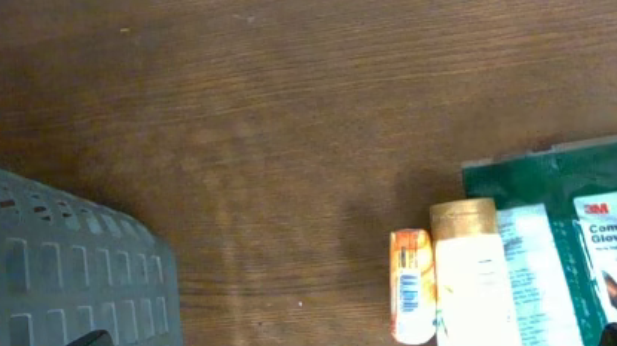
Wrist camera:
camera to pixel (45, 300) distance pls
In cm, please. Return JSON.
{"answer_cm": 24.9}
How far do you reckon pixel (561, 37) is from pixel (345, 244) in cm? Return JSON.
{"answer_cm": 24.1}
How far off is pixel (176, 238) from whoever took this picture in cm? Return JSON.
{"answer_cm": 42.8}
